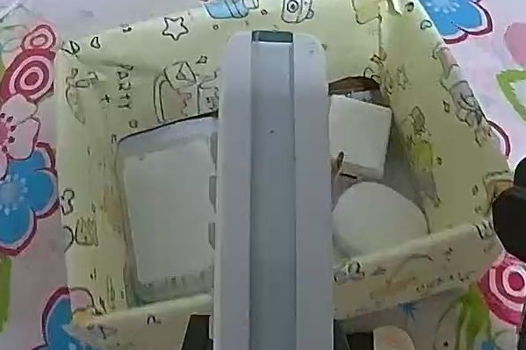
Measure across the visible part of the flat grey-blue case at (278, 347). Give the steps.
True size ≈ 1.9 cm
Opposite edges: (213, 347), (332, 347)
Size in pixels = 332 - 213 = 119 px
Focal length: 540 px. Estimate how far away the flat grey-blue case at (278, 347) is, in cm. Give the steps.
Distance = focal length * true size / size in pixels = 540 * 1.9 / 119 = 8.6 cm
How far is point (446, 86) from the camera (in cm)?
25.4
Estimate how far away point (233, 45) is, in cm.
9.8
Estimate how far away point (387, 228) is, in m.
0.29
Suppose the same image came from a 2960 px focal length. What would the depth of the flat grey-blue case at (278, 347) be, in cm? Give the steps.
Distance = focal length * true size / size in pixels = 2960 * 1.9 / 119 = 47.3 cm
